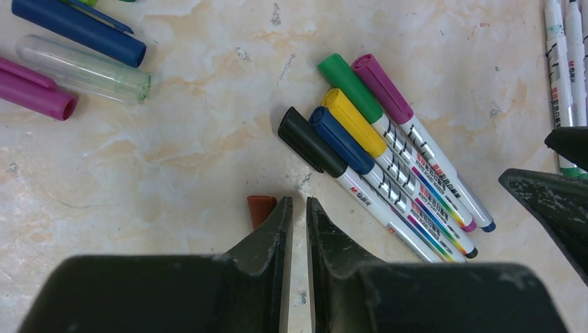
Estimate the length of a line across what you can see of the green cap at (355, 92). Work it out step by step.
Real size ~ 4.0 cm
Edge pixels: (326, 58), (377, 118)
Size in pixels = sqrt((377 - 326)**2 + (118 - 58)**2) = 79 px
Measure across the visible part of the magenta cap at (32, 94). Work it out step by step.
Real size ~ 1.3 cm
Edge pixels: (27, 107), (41, 74)
Size in pixels = sqrt((41 - 27)**2 + (107 - 74)**2) = 36 px
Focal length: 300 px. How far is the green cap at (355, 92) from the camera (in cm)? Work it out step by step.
Distance from the camera = focal length * real size / size in pixels = 300 * 4.0 / 79 = 15.2 cm
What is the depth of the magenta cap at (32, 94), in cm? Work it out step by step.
Distance from the camera = focal length * real size / size in pixels = 300 * 1.3 / 36 = 10.8 cm
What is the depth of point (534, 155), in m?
0.21
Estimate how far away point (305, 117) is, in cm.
15.3
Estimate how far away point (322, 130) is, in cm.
14.4
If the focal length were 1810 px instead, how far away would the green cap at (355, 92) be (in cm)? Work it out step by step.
Distance from the camera = focal length * real size / size in pixels = 1810 * 4.0 / 79 = 91.6 cm
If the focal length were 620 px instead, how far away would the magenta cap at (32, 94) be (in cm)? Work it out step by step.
Distance from the camera = focal length * real size / size in pixels = 620 * 1.3 / 36 = 22.4 cm
